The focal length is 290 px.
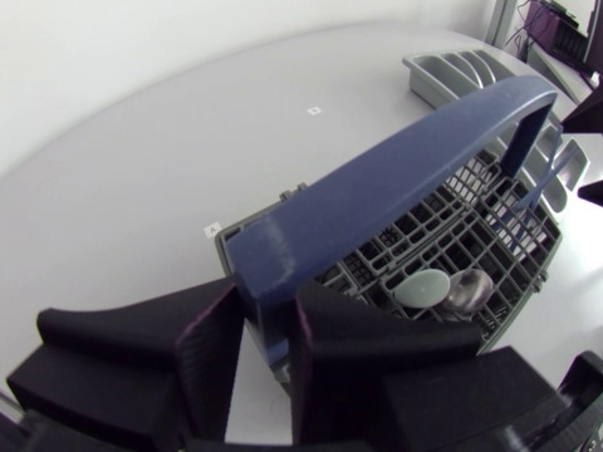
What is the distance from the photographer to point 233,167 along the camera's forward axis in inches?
13.65

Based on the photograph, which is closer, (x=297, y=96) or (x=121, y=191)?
(x=121, y=191)

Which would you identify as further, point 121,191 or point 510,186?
point 121,191

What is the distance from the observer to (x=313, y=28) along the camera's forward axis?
0.566 meters

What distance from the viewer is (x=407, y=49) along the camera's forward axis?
52.9 centimetres

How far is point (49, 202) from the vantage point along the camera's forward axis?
320 mm

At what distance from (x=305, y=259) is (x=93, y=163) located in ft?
1.487

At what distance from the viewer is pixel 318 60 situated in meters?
0.484

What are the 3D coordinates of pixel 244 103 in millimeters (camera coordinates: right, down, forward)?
(-88, -193, 413)

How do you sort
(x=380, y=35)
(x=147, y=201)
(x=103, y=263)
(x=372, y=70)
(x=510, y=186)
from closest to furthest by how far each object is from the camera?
(x=510, y=186) → (x=103, y=263) → (x=147, y=201) → (x=372, y=70) → (x=380, y=35)

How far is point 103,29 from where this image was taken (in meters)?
0.317

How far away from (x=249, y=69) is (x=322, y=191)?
49.5cm

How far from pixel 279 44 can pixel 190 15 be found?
20.5 cm

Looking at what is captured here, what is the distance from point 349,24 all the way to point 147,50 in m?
0.503

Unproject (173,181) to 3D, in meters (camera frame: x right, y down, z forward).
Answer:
(-0.163, -0.056, 0.336)

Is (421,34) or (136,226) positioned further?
(421,34)

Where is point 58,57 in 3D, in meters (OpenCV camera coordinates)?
(-0.425, -0.292, 0.294)

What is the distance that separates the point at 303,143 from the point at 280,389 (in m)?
0.293

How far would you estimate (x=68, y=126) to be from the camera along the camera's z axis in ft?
1.335

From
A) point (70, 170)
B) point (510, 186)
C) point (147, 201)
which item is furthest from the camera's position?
point (70, 170)

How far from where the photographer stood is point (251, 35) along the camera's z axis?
0.507m

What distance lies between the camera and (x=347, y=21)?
1.956 feet

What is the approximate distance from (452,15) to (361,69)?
743 millimetres
